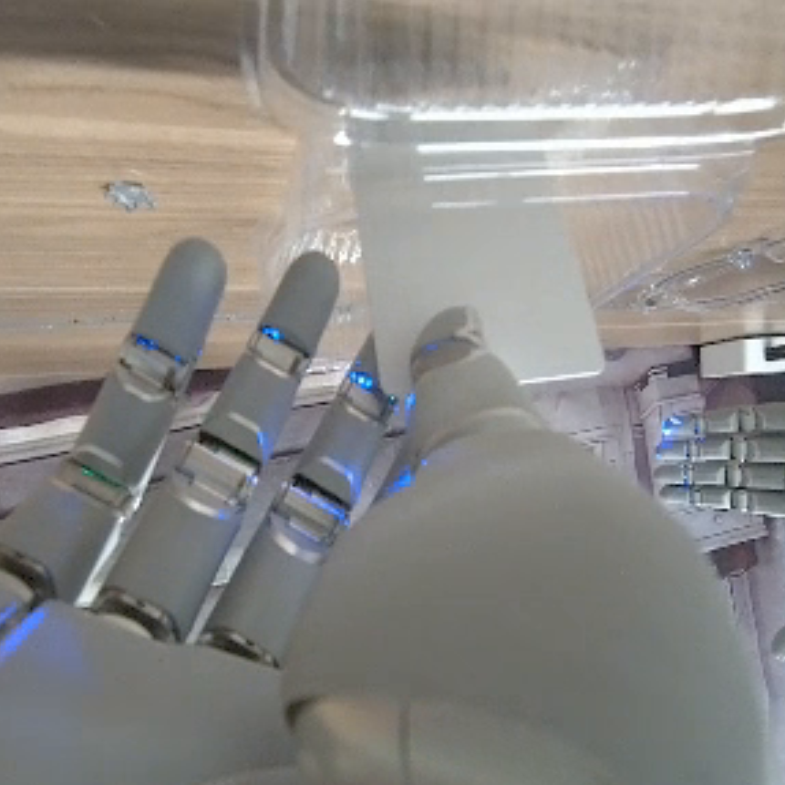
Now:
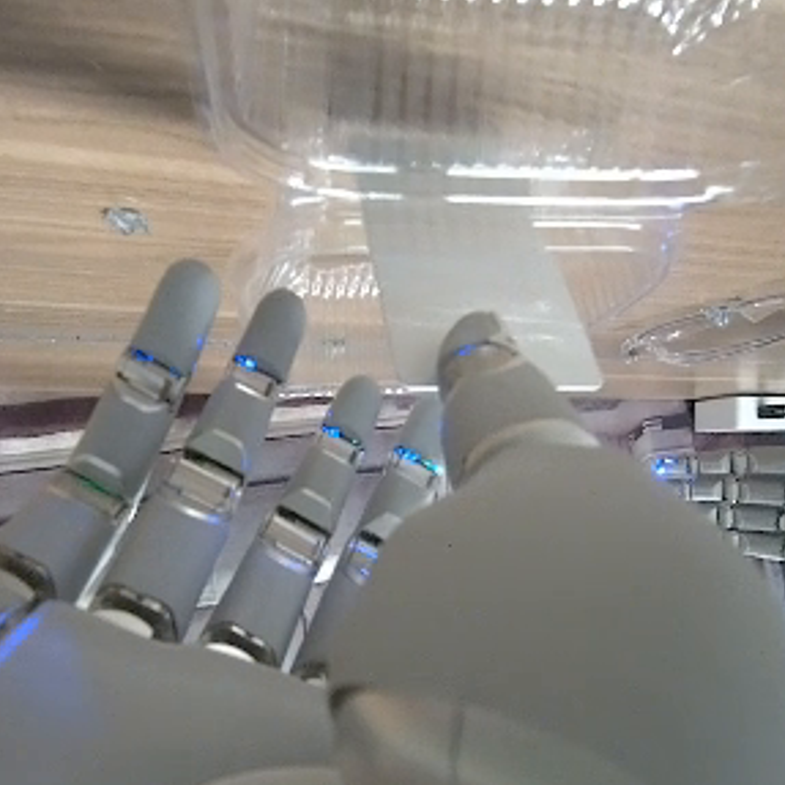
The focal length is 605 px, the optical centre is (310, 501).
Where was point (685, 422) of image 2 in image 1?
[690, 368]
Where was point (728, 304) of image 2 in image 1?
[753, 246]
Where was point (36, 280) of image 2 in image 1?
[33, 264]
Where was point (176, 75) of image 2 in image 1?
[186, 29]
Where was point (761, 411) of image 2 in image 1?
[769, 353]
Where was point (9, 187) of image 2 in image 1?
[4, 166]
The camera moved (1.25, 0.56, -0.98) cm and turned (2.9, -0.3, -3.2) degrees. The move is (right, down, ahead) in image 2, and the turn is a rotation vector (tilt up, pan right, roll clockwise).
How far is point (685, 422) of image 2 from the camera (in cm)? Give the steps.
Same point in image 1: (690, 368)
Lens distortion: small, but non-square pixels can throw off triangulation
Depth ≈ 92.2 cm
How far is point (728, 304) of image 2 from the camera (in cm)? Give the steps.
Same point in image 1: (753, 246)
Lens distortion: small, but non-square pixels can throw off triangulation
Depth ≈ 37.4 cm
